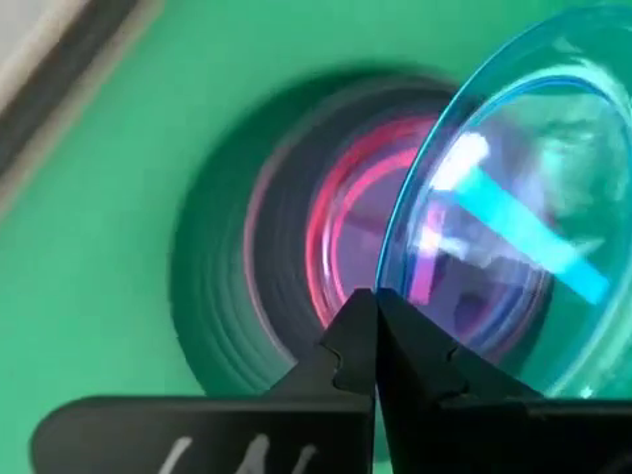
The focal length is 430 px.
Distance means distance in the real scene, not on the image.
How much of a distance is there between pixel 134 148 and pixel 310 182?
0.342 ft

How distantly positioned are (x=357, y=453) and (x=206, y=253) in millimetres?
206

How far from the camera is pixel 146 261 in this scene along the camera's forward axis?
0.261m

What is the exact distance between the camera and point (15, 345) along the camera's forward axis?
0.817 ft

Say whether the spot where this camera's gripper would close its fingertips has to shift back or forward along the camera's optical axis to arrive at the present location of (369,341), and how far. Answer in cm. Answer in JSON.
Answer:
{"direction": "back", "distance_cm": 3.3}

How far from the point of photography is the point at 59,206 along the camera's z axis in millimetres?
247

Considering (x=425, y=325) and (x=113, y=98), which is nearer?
(x=425, y=325)

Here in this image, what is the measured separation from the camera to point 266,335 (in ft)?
0.789

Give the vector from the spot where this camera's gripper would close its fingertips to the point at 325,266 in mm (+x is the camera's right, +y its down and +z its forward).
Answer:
(-10, -3, 140)

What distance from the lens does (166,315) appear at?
0.877ft

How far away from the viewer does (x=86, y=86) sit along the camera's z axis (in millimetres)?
239

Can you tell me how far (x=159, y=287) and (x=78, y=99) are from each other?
0.115 meters

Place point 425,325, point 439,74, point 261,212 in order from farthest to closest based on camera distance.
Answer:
1. point 439,74
2. point 261,212
3. point 425,325

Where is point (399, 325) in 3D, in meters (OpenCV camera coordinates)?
(0.016, 0.017, 0.082)

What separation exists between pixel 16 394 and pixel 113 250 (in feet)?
0.325

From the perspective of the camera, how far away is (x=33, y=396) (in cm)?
25.4

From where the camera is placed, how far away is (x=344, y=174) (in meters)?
0.246

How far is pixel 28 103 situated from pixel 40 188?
0.153ft

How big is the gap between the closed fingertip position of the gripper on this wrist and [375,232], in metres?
0.149

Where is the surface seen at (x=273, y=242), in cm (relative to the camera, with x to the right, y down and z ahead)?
(-2.3, 0.3, 23.9)

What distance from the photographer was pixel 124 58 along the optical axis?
245 mm

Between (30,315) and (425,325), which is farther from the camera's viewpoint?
(30,315)

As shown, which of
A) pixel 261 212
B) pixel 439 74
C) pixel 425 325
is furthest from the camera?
pixel 439 74

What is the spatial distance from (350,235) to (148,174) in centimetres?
12.4

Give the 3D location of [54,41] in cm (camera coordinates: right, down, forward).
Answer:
(-13.9, -10.4, 23.3)

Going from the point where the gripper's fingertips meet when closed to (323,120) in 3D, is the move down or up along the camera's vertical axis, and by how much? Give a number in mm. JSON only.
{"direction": "up", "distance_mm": 85}
